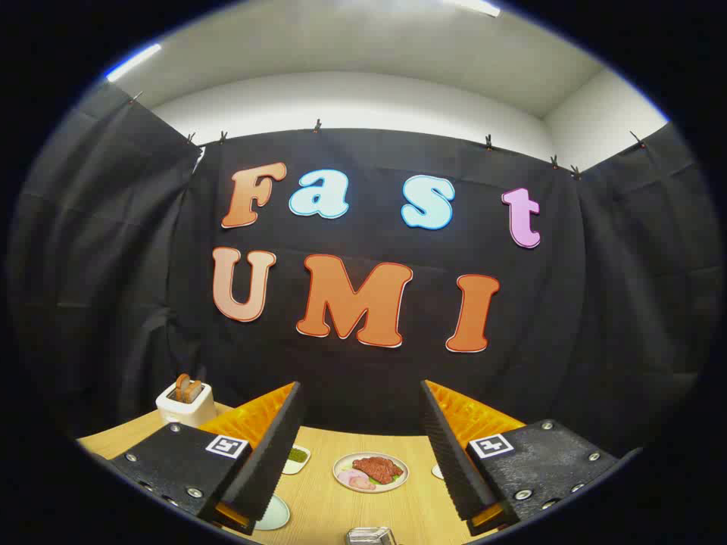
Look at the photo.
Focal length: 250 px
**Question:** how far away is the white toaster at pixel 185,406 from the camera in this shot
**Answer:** 40.3 cm

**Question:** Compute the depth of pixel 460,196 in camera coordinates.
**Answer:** 83.2 cm

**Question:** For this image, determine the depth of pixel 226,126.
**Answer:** 108.1 cm

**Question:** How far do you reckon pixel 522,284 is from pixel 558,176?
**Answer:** 66.8 cm

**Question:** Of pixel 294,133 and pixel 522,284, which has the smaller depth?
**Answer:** pixel 522,284

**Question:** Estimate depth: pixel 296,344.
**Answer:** 81.4 cm

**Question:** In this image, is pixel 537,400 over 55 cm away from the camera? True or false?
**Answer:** true

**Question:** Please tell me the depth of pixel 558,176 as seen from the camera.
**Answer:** 81.4 cm

